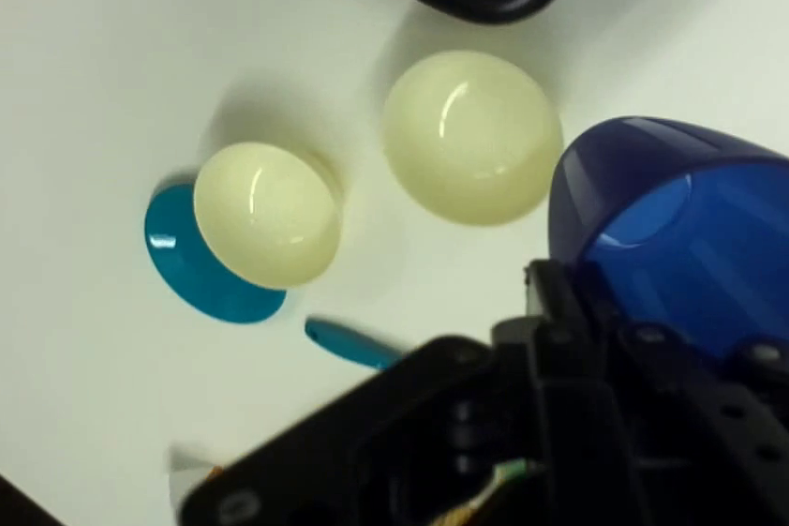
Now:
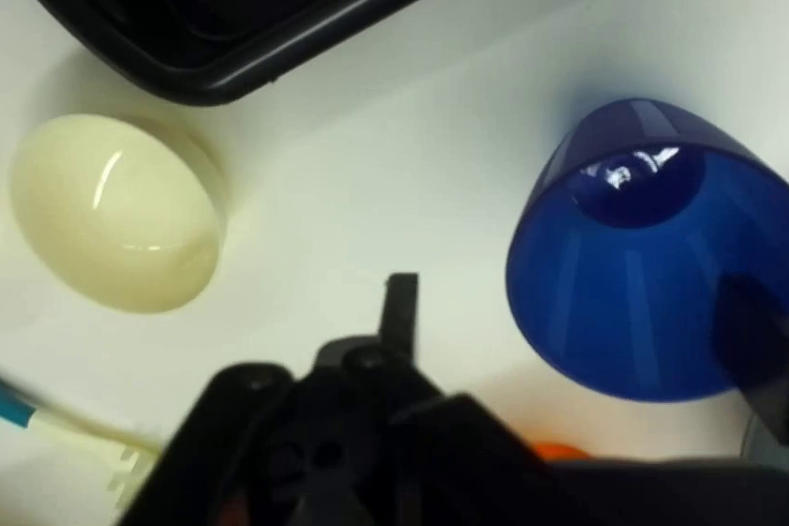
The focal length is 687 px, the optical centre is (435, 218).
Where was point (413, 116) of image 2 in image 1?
out of view
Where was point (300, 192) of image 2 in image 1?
[611, 82]
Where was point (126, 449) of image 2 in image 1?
hidden
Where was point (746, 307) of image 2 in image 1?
on the gripper
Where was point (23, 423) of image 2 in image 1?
hidden
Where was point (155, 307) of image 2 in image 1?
[512, 214]
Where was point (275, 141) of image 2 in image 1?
[581, 41]
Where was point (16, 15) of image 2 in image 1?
[355, 11]
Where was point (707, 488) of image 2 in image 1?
on the gripper
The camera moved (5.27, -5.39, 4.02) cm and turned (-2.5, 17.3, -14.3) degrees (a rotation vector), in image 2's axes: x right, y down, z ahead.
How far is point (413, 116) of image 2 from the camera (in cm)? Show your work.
Same point in image 1: out of view, so can't triangulate
Estimated depth ≈ 24.9 cm
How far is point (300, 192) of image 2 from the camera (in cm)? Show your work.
Same point in image 1: (611, 82)
Lens distortion: small
Corrected for the turn = (611, 82) rotated by (2.5, -17.3, 14.3) degrees = (433, 77)
Disparity in x = 433 - 300 = 133 px
Pixels from centre = 433 - 435 = -2 px
Depth = (focal length * move right - pixels from centre * move ahead) / disparity = (687 * 5.27 - (-2) * 4.02) / 133 = (3620.49 - (-8.04)) / 133 = 3628.53 / 133 = 27.3 cm
